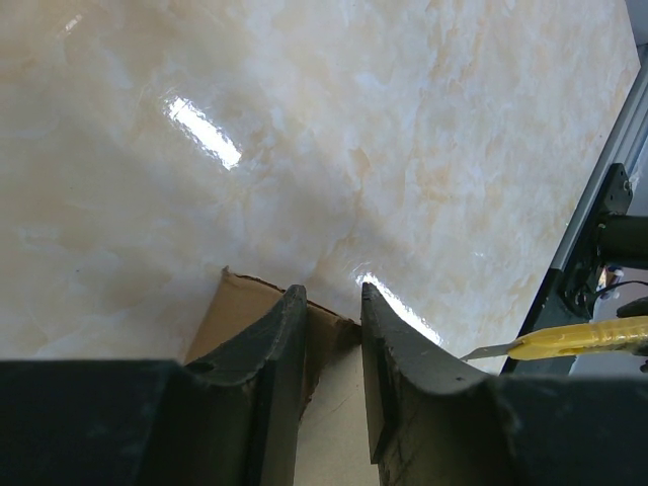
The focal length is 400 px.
Give me the side offset to the yellow utility knife near (620, 334), measured from the fingertips. Give it in cm. Round it.
Answer:
11 cm to the right
